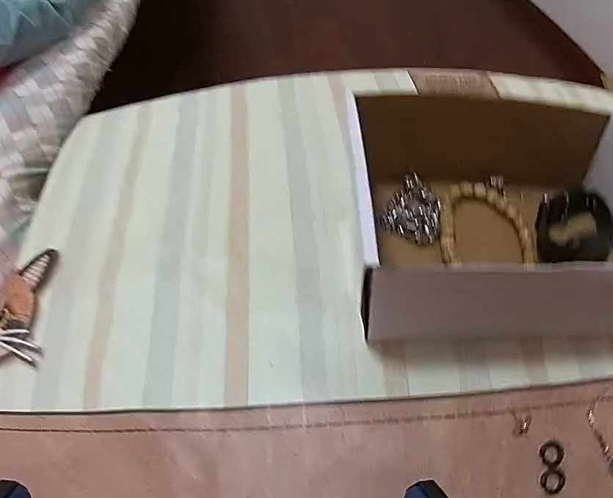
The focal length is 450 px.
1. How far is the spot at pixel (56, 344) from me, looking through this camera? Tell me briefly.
Approximately 248 millimeters.
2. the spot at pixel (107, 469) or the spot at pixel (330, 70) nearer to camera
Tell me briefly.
The nearer one is the spot at pixel (107, 469).
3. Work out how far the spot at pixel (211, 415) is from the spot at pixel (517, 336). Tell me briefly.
Roughly 169 millimeters in a straight line.
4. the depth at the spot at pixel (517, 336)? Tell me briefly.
Somewhere near 221 millimeters.
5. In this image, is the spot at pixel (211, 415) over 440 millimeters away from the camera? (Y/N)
N
